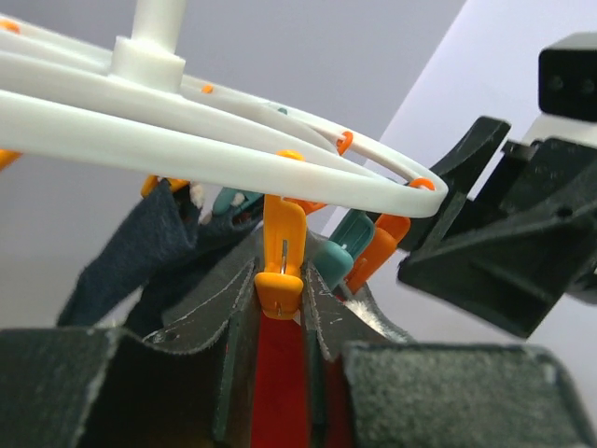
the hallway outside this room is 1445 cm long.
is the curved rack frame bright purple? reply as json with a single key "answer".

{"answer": "no"}

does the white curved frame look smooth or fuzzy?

smooth

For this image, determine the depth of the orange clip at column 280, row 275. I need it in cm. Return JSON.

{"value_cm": 13.1}

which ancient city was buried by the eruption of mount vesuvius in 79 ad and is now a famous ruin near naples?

pompeii

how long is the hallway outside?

the hallway outside is 1445 cm long.

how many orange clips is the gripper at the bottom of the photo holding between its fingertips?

it's holding one orange clip.

